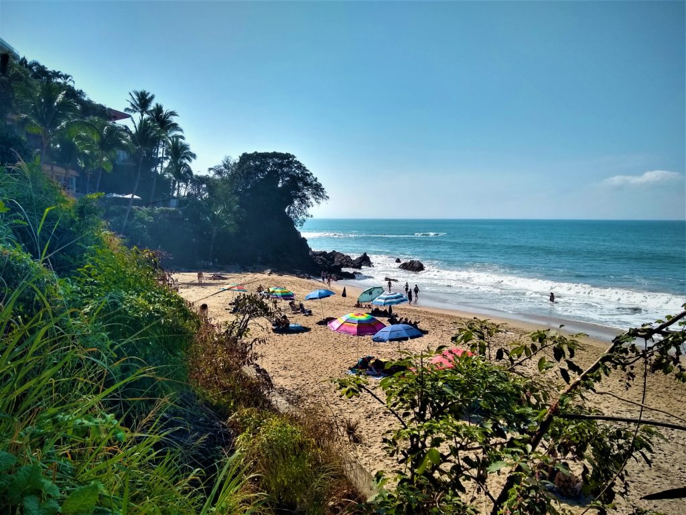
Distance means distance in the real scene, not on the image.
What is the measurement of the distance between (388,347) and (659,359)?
12.1 m

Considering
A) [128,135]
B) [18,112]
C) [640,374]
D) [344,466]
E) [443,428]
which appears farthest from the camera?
[128,135]

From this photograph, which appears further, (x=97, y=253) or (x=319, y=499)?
(x=97, y=253)

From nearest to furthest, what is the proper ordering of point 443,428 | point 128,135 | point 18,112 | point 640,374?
point 443,428, point 640,374, point 18,112, point 128,135

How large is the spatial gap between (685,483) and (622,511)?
1747mm

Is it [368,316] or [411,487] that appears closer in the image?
[411,487]

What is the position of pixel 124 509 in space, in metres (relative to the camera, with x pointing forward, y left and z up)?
(1.38, 0.78, -0.90)

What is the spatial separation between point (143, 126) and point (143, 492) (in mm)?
34418

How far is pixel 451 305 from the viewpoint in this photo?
24.8m

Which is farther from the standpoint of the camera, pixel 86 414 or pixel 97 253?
pixel 97 253

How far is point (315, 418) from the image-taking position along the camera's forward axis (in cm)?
501

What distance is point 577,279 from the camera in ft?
115

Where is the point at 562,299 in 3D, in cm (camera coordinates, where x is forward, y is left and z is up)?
(2616, -1489, -284)

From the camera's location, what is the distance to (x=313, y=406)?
20.8 feet

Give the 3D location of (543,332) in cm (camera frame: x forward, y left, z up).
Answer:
(218, -113, -43)

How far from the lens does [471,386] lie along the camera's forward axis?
2.14 m

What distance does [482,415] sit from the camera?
7.33 feet

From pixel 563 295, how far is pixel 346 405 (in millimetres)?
24506

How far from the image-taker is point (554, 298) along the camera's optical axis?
83.7 feet

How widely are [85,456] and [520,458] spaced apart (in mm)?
1920

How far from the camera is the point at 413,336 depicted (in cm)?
1382

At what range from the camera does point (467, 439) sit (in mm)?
2229

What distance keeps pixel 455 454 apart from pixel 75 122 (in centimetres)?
2618
